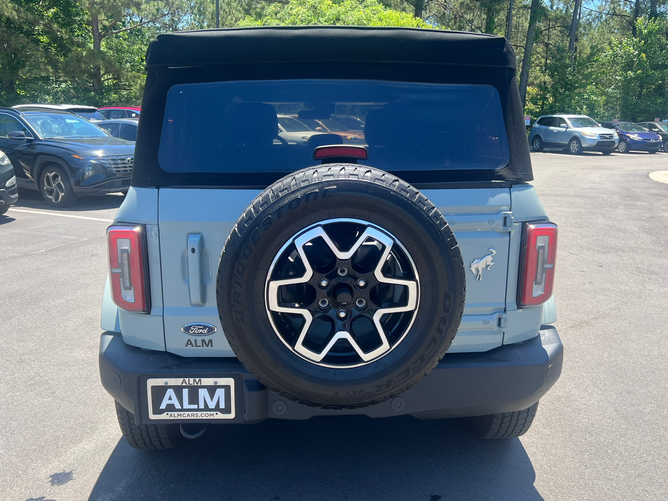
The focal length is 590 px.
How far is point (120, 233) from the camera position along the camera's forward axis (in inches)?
97.9

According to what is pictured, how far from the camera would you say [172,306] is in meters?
2.53

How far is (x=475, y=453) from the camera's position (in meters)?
3.15

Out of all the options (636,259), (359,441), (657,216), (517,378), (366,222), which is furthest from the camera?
(657,216)

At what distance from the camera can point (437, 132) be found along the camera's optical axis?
8.86 feet

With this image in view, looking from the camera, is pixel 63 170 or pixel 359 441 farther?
pixel 63 170

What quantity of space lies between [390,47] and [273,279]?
3.84 ft

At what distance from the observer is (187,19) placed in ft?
142

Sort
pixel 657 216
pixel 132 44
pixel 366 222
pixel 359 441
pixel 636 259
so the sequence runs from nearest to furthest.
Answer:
pixel 366 222
pixel 359 441
pixel 636 259
pixel 657 216
pixel 132 44

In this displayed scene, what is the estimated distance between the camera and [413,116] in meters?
2.71

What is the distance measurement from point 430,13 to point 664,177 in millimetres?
26524

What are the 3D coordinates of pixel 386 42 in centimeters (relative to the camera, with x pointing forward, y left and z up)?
(257, -23, 91)

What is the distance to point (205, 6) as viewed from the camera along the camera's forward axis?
43000 millimetres

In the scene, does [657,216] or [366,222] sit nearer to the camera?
[366,222]

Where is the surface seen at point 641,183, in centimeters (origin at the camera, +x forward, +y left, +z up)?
(1591, -835, 181)

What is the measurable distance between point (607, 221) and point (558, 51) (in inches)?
1188

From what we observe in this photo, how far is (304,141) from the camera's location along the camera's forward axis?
2730 mm

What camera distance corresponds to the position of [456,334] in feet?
8.50

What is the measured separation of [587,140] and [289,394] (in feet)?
90.7

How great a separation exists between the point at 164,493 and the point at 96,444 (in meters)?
0.67

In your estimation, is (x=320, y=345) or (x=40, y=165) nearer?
(x=320, y=345)

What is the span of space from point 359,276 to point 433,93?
1030 mm

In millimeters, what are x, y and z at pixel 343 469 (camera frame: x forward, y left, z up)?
(2965, -48, -1108)
